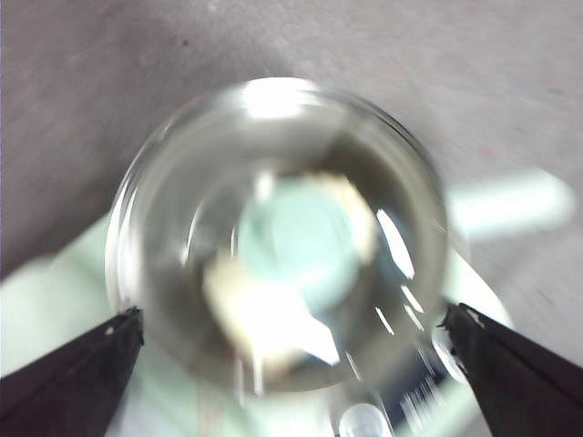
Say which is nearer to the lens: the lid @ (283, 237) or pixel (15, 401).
pixel (15, 401)
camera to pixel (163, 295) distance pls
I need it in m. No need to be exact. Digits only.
0.20
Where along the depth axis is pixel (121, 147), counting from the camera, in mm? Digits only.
327
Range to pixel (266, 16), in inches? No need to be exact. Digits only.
14
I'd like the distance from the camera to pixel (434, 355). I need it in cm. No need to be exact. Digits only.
27
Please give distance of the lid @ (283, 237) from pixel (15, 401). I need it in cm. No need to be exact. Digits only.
10
